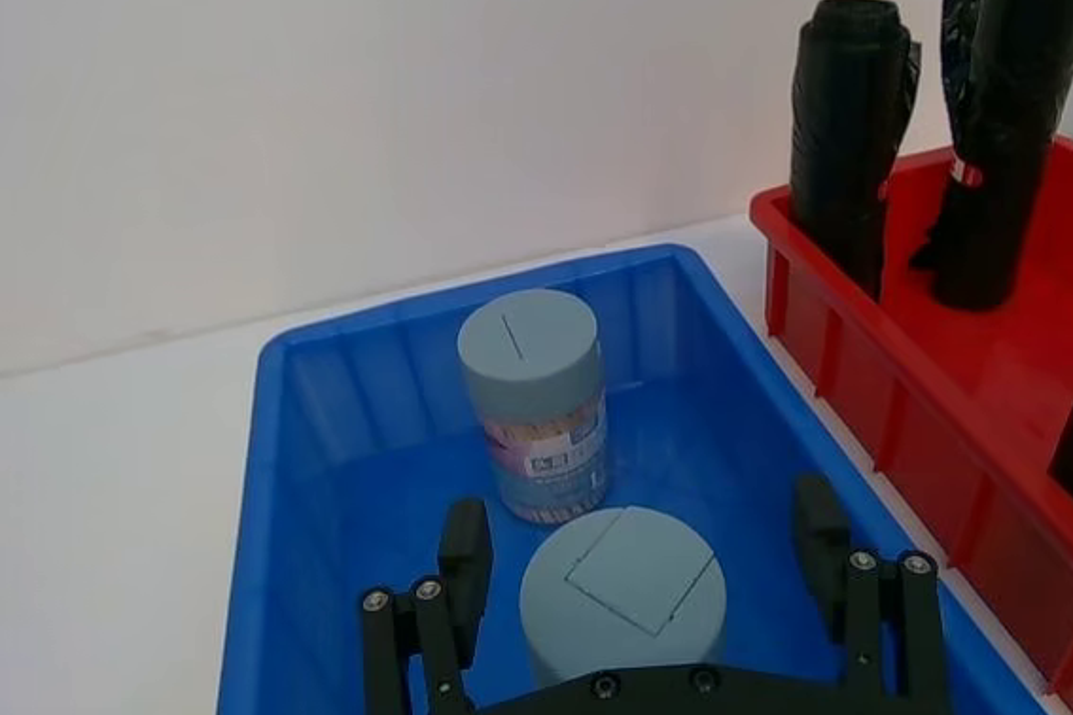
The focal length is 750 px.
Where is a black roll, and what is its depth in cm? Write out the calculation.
Position in the image: (860, 59)
Edge pixels: (792, 136), (895, 151)
Apparent size = √((895 - 792)² + (151 - 136)²) = 104 px
Physical size ≈ 4.1 cm
Distance from the camera = focal length · physical size / apparent size = 750 · 4.1 / 104 = 29.6 cm
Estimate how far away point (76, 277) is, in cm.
36.0
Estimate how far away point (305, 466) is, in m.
0.269
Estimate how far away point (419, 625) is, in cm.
15.6
